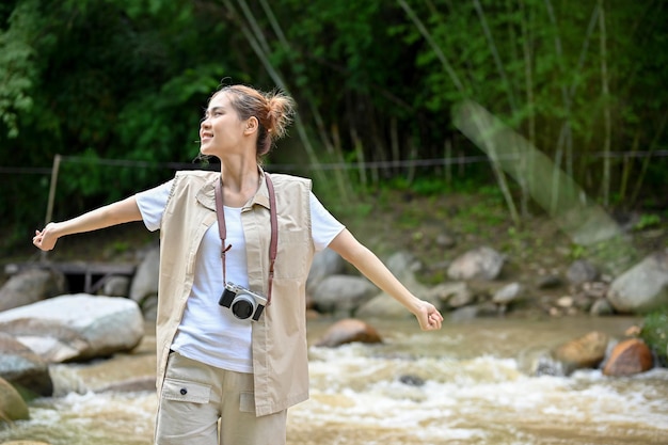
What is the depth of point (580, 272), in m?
8.695
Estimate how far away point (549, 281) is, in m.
8.664
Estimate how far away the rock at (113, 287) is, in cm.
978.9
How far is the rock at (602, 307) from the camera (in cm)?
806.2
